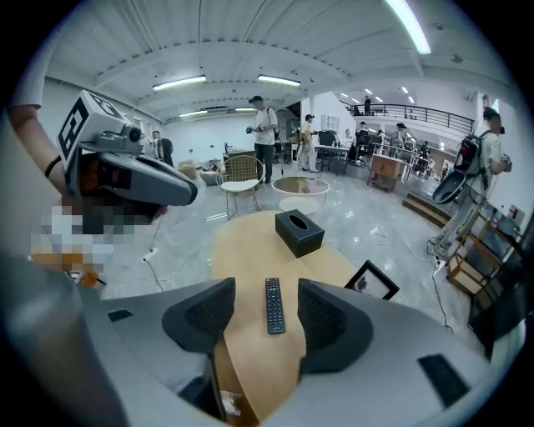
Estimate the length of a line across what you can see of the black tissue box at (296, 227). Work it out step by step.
Physical size ≈ 21.6 cm
Edge pixels: (285, 212), (314, 250)
Size in pixels = √((314 - 285)² + (250 - 212)²) = 48 px
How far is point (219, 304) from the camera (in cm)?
7.7
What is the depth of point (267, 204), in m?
2.023
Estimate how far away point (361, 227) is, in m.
1.363
